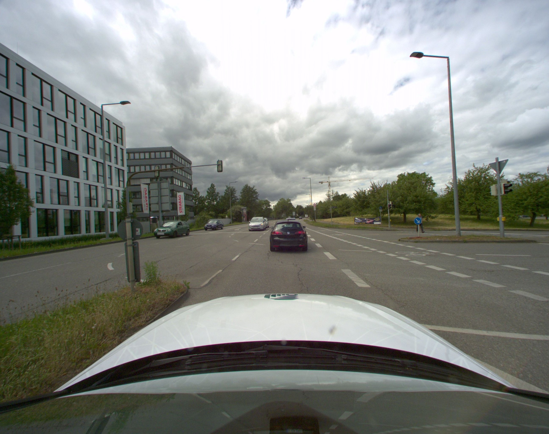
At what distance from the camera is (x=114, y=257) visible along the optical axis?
29.8 ft

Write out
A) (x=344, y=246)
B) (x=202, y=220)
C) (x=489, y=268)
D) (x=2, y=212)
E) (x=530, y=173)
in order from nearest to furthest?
(x=489, y=268) → (x=344, y=246) → (x=2, y=212) → (x=530, y=173) → (x=202, y=220)

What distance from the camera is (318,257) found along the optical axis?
790 centimetres

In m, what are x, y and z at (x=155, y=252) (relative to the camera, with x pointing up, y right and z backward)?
(-1.81, -6.13, -10.23)

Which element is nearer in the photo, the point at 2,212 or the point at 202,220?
the point at 2,212

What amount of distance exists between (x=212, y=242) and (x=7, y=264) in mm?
8705

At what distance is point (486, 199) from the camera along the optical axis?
27541 millimetres

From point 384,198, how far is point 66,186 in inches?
1587

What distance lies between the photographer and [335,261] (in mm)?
7119

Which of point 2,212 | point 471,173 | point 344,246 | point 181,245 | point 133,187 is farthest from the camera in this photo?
point 133,187

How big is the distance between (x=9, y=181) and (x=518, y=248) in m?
30.4

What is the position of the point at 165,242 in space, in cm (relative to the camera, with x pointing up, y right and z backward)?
(-191, -827, -1502)

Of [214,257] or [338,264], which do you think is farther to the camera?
[214,257]

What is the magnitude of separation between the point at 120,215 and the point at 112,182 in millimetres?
9830

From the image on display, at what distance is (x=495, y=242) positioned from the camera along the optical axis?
10407mm

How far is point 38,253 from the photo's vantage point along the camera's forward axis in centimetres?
987

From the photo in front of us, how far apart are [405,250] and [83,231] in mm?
35199

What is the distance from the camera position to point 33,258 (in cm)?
932

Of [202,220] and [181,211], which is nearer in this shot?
[181,211]

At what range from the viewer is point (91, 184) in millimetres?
27997

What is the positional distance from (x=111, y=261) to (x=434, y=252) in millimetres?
13196

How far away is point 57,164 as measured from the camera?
77.6ft

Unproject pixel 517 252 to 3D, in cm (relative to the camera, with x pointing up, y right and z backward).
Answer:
(-137, 895, -770)
